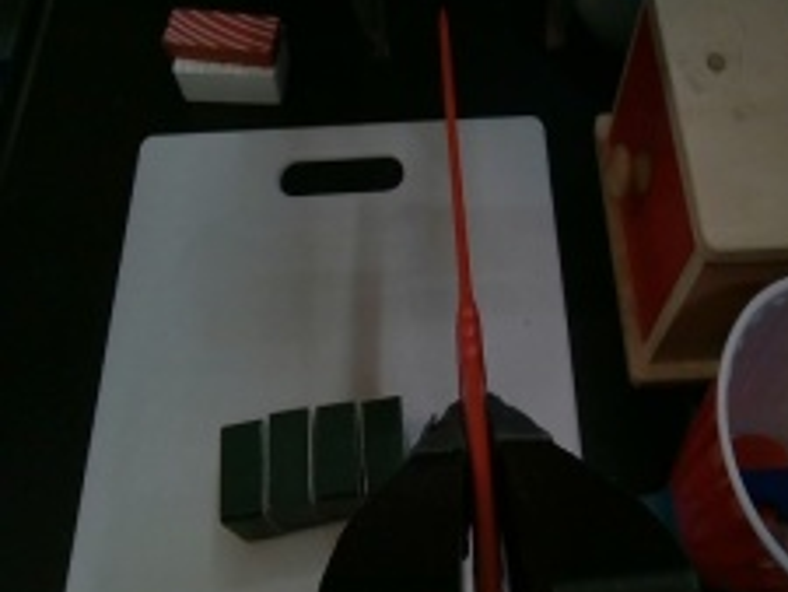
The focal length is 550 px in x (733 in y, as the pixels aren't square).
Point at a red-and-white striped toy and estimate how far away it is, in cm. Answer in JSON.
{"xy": [222, 47], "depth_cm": 37.0}
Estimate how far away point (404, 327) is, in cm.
33.8
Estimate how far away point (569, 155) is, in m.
0.381
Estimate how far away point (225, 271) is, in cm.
34.9
